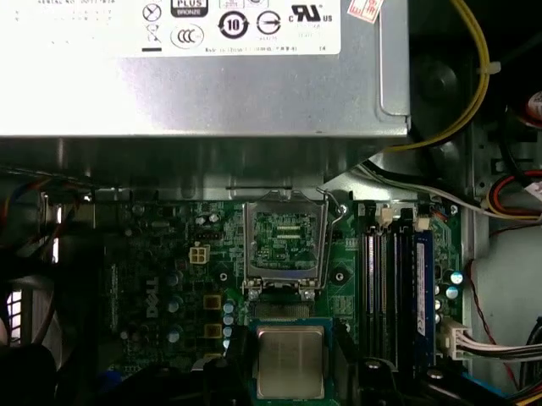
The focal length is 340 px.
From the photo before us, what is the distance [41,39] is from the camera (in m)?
0.077

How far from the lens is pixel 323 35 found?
7.7 cm

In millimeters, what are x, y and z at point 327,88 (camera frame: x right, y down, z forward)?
(13, -27, 77)

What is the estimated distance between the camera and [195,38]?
0.253ft

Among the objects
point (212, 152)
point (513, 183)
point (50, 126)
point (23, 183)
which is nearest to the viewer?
point (50, 126)

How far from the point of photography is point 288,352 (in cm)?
14.3

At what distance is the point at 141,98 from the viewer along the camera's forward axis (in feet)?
0.253

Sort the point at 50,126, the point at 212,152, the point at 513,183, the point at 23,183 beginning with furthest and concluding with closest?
1. the point at 513,183
2. the point at 23,183
3. the point at 212,152
4. the point at 50,126

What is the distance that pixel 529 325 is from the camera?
0.231 m

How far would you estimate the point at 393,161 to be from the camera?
22.9cm

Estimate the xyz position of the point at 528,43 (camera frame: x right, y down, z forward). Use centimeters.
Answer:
(14.2, -9.1, 18.4)

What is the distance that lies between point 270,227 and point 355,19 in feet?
0.504

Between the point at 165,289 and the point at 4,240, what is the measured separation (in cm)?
9.5

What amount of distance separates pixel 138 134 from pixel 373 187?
180 mm

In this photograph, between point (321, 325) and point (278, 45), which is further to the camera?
point (321, 325)

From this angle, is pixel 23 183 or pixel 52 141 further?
pixel 23 183

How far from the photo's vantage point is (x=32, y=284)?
134 mm

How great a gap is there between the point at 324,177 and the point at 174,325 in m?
0.138

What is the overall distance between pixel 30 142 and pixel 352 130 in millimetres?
80

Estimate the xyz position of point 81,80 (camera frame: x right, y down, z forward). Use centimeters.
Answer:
(-4.4, -2.9, 7.7)

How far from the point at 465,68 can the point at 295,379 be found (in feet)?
0.752

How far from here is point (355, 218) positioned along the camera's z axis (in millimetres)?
218

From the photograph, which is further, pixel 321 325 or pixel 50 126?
pixel 321 325
